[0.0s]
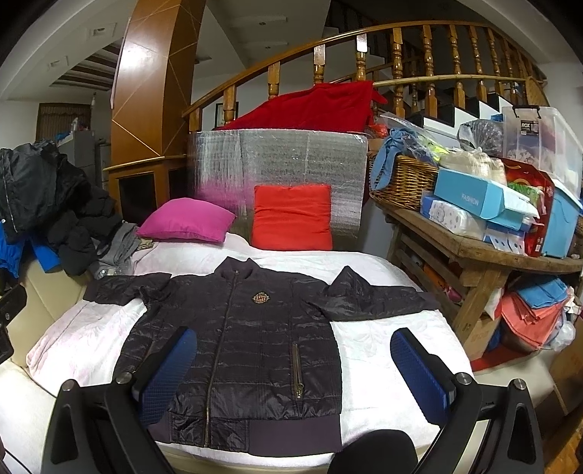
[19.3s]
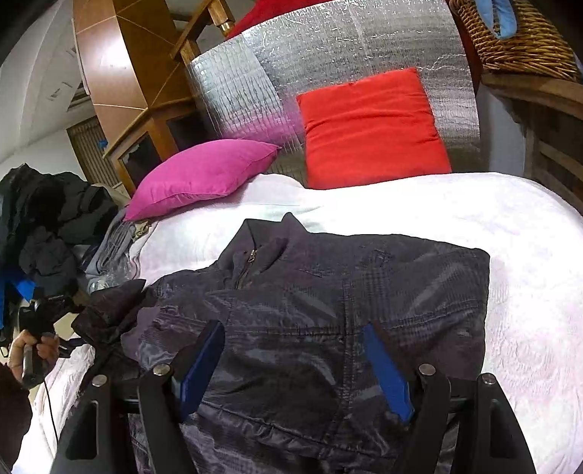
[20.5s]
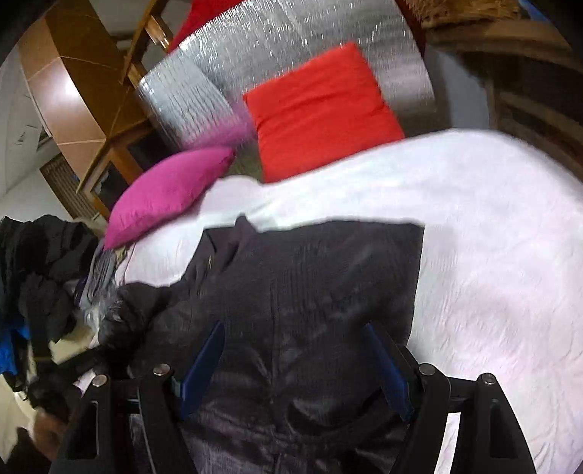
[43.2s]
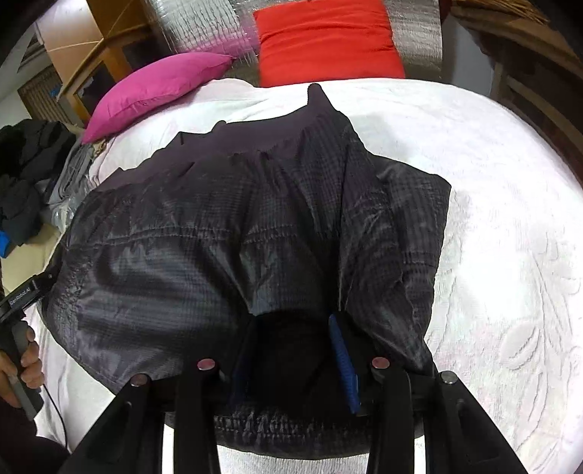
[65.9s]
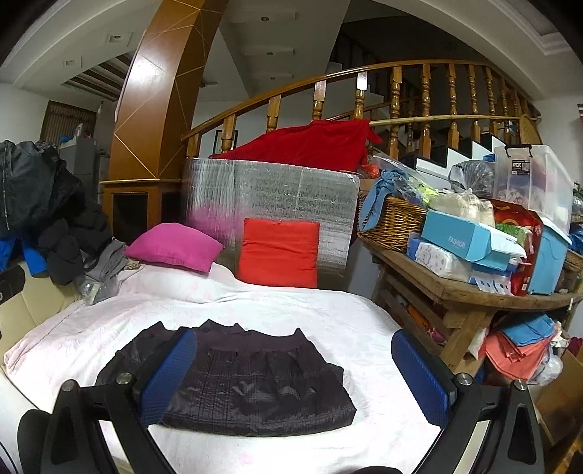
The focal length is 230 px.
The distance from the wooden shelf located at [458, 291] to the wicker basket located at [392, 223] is 421 mm.
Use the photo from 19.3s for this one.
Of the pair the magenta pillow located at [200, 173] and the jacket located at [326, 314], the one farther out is the magenta pillow.
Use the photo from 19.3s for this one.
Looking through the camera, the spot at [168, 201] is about 493 mm away.
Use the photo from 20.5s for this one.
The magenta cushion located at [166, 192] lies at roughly 471 mm from the camera.
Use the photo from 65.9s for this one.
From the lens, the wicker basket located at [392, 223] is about 874 mm away.
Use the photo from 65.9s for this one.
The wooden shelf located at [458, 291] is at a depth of 506 mm.
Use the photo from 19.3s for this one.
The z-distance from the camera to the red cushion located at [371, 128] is 545 mm.
